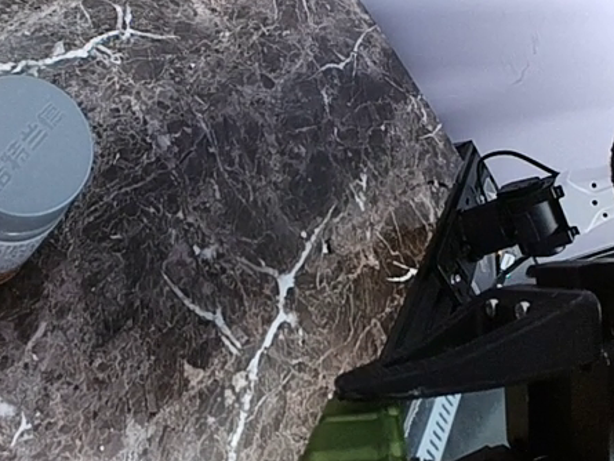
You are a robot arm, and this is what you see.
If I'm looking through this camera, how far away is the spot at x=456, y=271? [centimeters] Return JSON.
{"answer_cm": 51.9}
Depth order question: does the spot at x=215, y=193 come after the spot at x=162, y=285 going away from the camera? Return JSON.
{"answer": true}
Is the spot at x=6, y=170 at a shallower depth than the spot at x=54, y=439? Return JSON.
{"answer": true}
